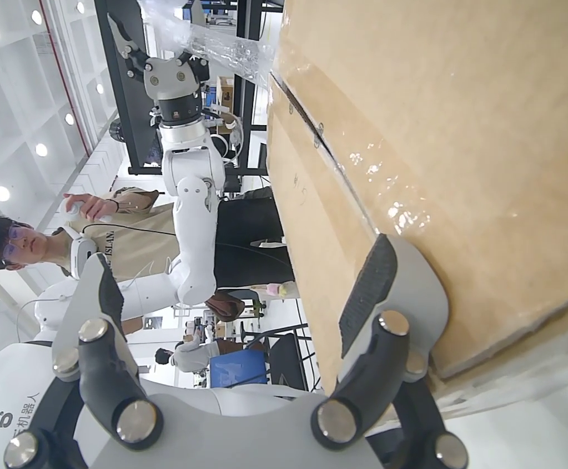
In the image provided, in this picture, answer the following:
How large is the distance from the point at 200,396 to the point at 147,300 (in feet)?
0.773

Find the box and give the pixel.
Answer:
[459,99]

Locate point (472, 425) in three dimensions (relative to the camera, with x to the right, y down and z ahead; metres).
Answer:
(0.178, 0.180, 0.266)

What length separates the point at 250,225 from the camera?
0.990 metres

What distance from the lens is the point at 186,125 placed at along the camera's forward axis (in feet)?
1.260

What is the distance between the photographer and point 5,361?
1.183 feet

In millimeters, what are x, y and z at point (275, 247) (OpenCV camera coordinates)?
(-39, 61, 1033)

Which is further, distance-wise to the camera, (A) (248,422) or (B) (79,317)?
(B) (79,317)

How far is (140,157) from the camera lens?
0.728 m

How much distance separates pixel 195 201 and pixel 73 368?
411 mm

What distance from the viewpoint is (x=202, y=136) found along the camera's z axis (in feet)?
1.337

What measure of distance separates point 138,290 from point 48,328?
179 millimetres

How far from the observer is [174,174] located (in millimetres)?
430

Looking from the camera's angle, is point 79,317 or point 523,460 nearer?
point 79,317

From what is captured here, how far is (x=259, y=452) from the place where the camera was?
0.183ft

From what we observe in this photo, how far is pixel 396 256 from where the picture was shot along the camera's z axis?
0.293ft

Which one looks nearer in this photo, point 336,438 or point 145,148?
point 336,438
